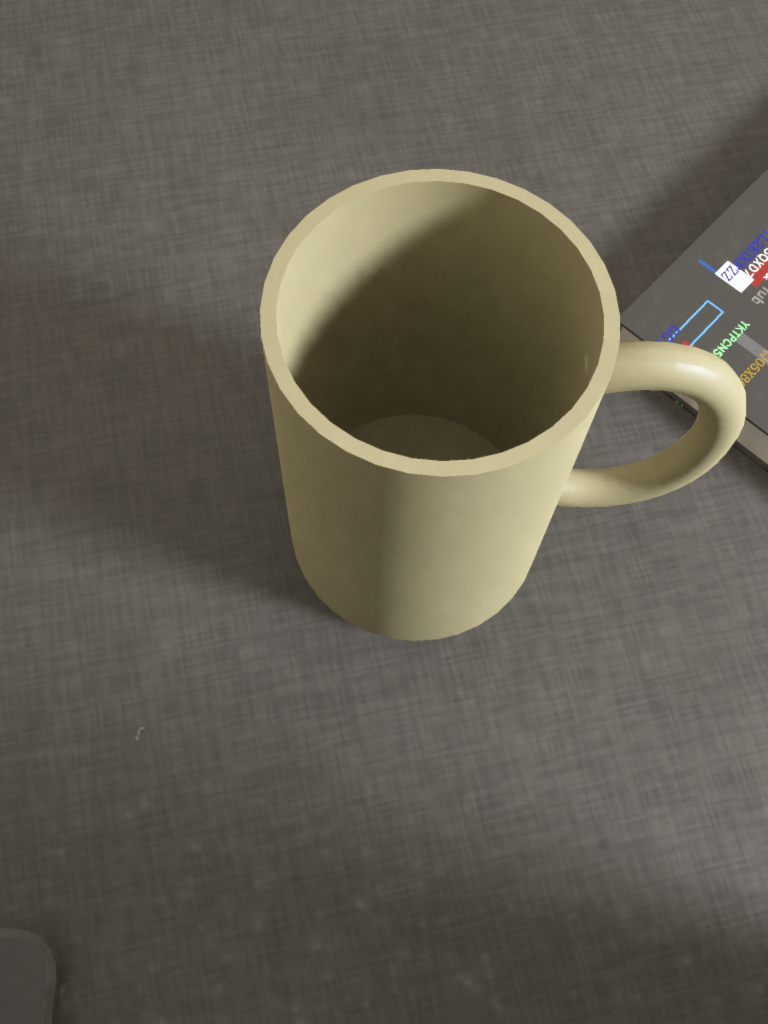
Operator: Tell me if the mug at x=452, y=372 is nearer to the camera than 63 centimeters. Reply YES or NO.
Robot: YES.
Operator: From where this photo was taken, how far away is the surface at x=481, y=283?
Robot: 24.6 centimeters.
Operator: Guess how far the surface at x=701, y=558 is from the lens.
Robot: 29.8 centimeters.
Operator: More than 20 centimeters between the camera and the surface at x=358, y=386? Reply YES or NO.
Robot: YES.
